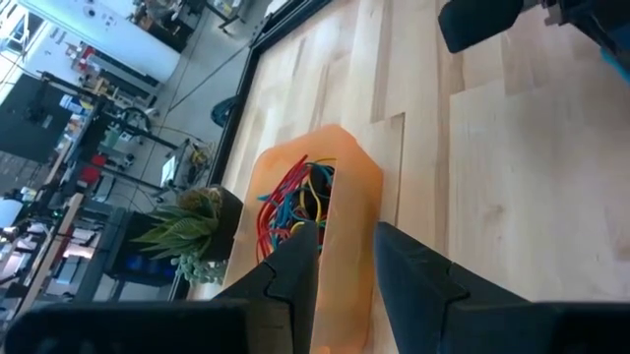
| TCP to the orange translucent bin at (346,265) along tool axis | 105 millimeters. |
